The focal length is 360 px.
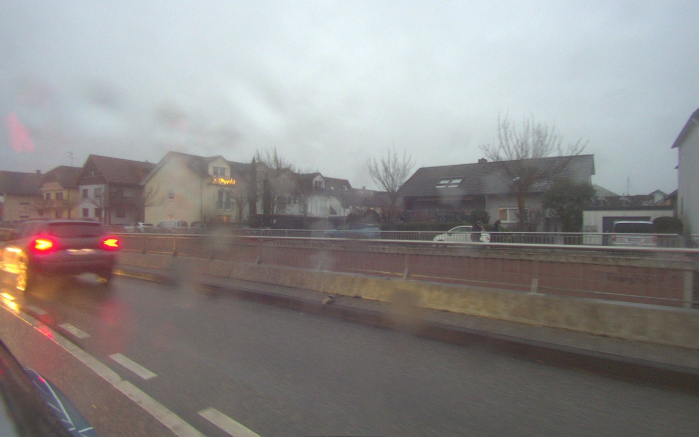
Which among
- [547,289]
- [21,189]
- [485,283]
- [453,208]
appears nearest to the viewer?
[547,289]

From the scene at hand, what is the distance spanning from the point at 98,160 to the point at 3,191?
38320mm

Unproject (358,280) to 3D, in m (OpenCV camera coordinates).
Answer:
(0.68, 2.87, 16.91)

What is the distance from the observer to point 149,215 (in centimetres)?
4433

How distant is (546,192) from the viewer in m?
27.7

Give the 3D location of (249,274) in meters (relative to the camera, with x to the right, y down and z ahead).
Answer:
(-2.21, 1.31, 8.51)

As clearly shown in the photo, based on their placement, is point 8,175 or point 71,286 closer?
point 71,286

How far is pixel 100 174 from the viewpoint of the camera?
50.7 meters

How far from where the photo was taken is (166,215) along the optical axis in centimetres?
4274

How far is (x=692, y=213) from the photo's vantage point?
21177 mm

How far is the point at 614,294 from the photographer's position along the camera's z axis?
10.9m

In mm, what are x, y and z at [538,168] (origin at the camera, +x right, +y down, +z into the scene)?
(7251, -1783, 13537)

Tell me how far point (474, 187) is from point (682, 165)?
14.4m

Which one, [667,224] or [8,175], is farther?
[8,175]

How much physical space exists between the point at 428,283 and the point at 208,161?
3382 centimetres

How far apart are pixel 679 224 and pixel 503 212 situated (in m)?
13.5

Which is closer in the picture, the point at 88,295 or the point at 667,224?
the point at 88,295

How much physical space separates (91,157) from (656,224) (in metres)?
62.3

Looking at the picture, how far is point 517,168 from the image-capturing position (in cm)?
1494

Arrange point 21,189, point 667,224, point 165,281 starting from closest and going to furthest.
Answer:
point 165,281
point 667,224
point 21,189

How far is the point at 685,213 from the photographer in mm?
23454

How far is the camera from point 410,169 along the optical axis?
58.7 feet

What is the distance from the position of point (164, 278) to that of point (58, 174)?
2471 inches
